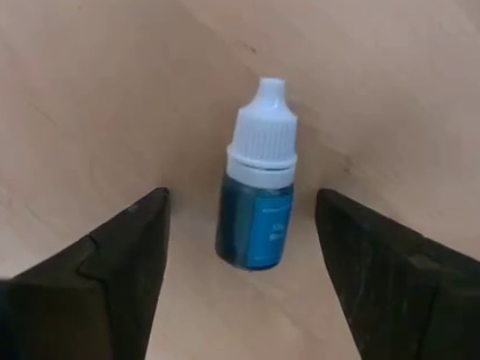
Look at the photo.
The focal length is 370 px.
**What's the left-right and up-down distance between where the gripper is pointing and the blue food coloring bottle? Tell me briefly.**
Approximately 0.2 cm to the right and 1.4 cm up.

